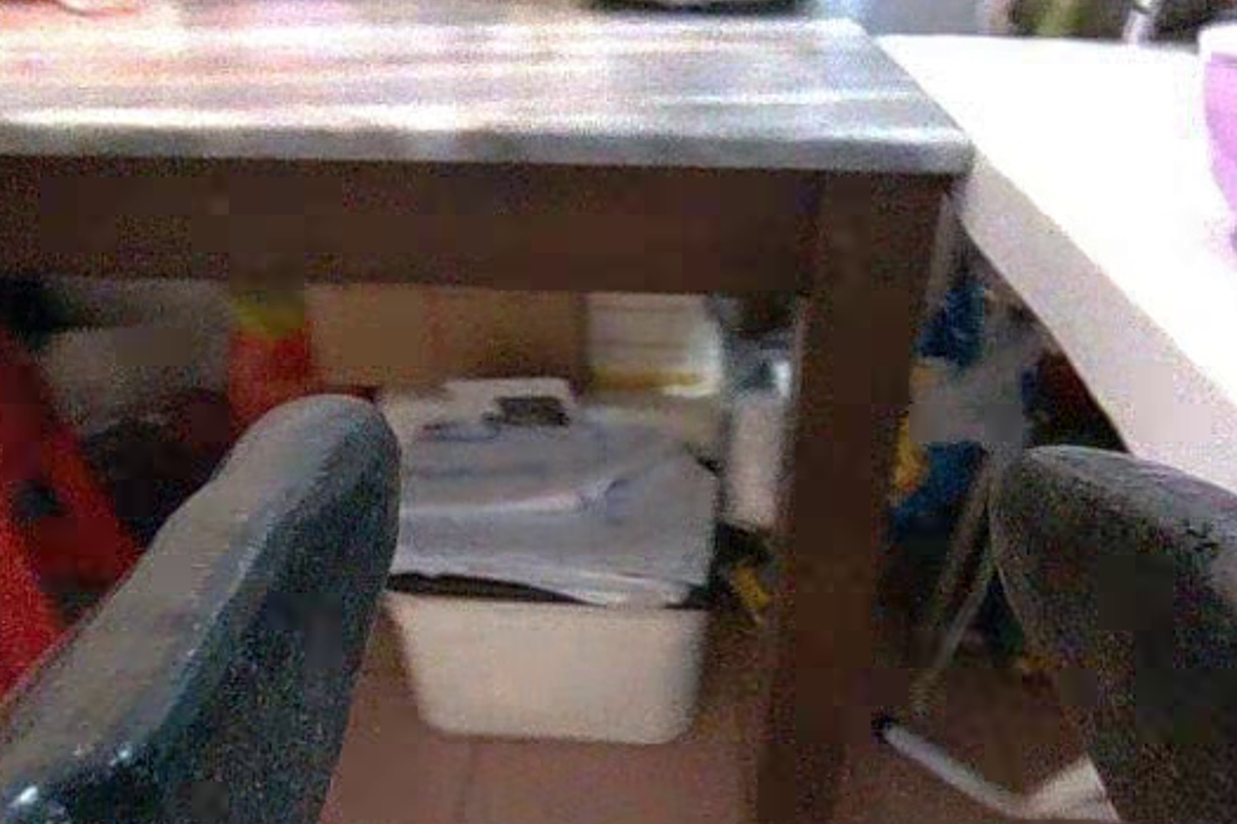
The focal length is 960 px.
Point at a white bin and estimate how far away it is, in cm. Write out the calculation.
Location: (563, 638)
Edges: (401, 662), (700, 679)
Apparent size = √((700 − 401)² + (679 − 662)²) = 299 px
Physical size ≈ 30.4 cm
Distance from the camera = focal length × physical size / apparent size = 960 × 30.4 / 299 = 97.6 cm
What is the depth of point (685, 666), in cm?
94.0
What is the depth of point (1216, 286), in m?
0.282
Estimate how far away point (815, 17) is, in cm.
76.2
